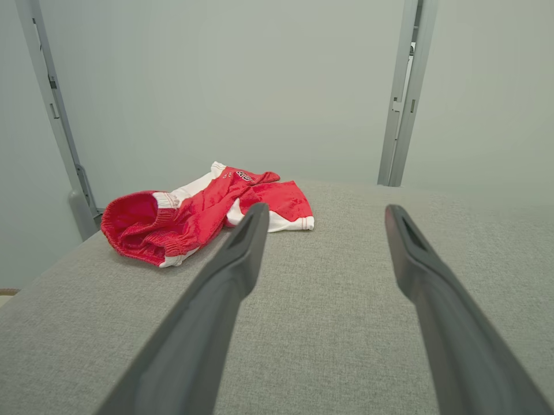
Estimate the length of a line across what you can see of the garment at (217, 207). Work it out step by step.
Physical size ~ 27.4 cm
Edges: (106, 237), (297, 186)
Apparent size = sqrt((297 - 106)**2 + (237 - 186)**2) = 198 px
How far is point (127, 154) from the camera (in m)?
0.916
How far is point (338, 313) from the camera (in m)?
0.266
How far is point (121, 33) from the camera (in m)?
0.752
